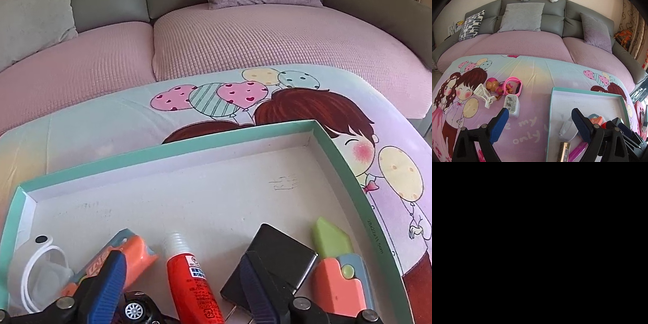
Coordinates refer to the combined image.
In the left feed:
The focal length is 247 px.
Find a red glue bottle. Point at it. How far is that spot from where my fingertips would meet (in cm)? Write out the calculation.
Where the fingertips would meet: at (182, 258), depth ≈ 12.9 cm
Red glue bottle: at (196, 292), depth ≈ 12.9 cm
Ahead = object depth - fingertip depth = 12.9 - 12.9 = 0.0 cm
Right of the fingertips ≈ 0.8 cm
Down from the fingertips ≈ 2.0 cm
Straight-line distance = √(ahead² + right² + down²) = √(0.0² + 0.8² + 2.0²) = 2.2 cm
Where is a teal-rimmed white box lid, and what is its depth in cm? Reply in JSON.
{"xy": [176, 149], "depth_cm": 20.3}
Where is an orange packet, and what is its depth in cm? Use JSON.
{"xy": [132, 257], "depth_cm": 14.6}
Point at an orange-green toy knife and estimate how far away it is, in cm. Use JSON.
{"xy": [336, 269], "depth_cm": 12.7}
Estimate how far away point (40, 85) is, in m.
0.43
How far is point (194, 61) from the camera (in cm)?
39.0
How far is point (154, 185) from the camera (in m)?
0.21
